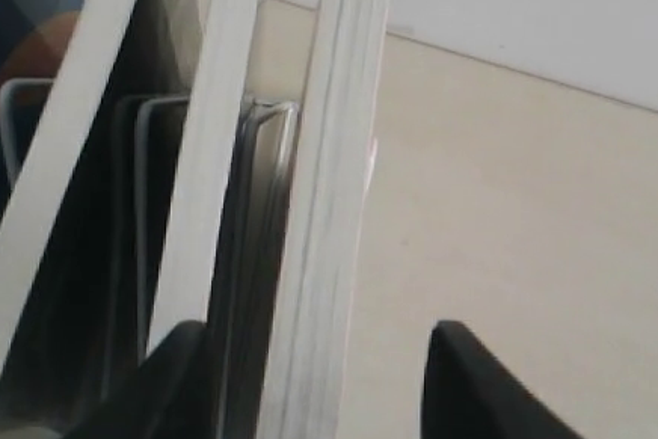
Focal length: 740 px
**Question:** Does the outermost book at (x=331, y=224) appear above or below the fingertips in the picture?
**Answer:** above

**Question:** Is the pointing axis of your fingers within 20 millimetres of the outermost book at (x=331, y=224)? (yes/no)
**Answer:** yes

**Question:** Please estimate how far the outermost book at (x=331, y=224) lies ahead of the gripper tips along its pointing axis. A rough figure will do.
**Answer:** 44 millimetres

